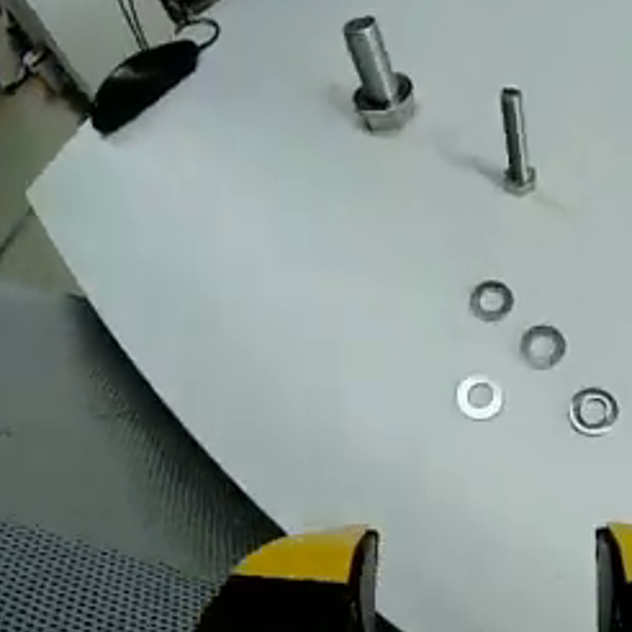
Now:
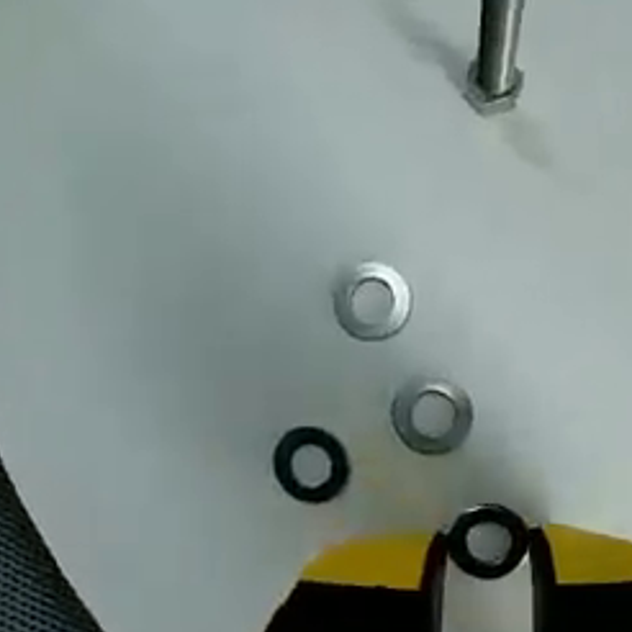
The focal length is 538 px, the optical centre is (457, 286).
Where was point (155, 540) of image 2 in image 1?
[378, 501]
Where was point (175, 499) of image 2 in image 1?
[390, 464]
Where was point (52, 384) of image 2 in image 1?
[276, 425]
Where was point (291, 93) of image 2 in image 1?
[404, 215]
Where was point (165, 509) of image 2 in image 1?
[383, 475]
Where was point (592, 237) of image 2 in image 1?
[601, 239]
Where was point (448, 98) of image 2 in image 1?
[495, 194]
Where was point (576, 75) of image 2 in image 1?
[564, 160]
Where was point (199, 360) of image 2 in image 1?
[391, 372]
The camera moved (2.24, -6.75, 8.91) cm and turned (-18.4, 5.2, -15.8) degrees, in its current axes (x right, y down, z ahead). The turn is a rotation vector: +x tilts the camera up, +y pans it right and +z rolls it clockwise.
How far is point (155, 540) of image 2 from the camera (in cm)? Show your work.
Same point in image 1: (378, 501)
Lens distortion: too large to triangulate
Depth by eye ≈ 12.3 cm
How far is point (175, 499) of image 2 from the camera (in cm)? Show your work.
Same point in image 1: (390, 464)
Lens distortion: too large to triangulate
Depth by eye ≈ 12.6 cm
